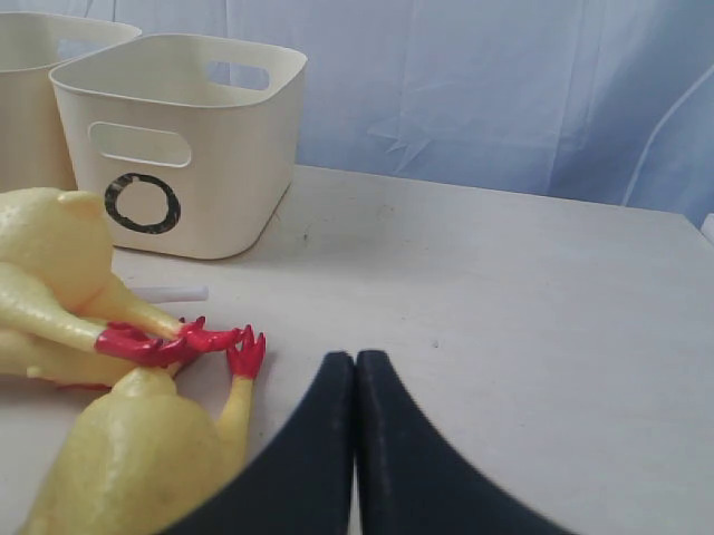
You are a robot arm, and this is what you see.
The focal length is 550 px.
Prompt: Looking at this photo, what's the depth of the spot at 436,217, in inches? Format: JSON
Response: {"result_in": 24.3}

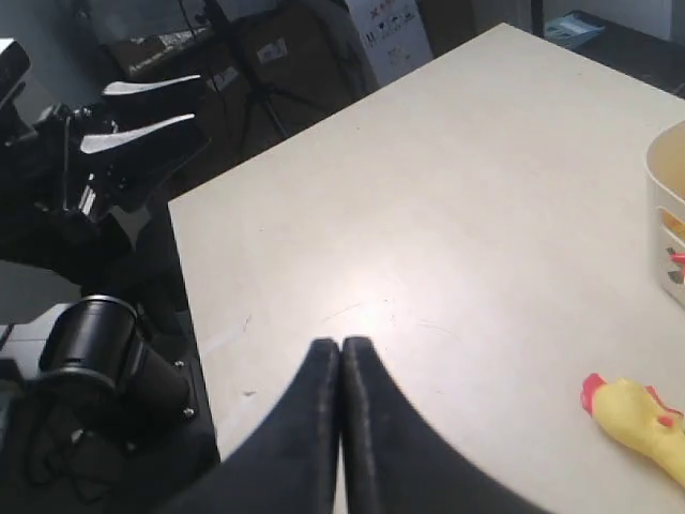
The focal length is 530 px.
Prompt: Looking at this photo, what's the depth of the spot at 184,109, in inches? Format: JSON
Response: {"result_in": 16.4}

